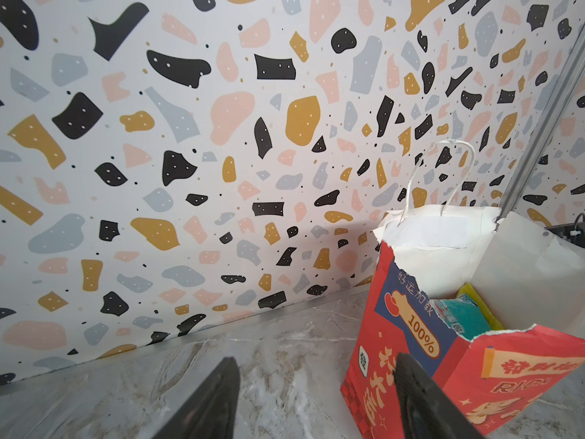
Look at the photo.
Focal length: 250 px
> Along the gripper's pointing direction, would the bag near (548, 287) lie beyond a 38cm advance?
No.
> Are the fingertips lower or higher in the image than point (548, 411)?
Higher.
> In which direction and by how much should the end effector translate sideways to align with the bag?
26.6cm right.
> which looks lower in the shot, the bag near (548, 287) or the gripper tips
The gripper tips.
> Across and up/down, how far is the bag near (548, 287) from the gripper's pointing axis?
26.6cm right, 9.6cm down.
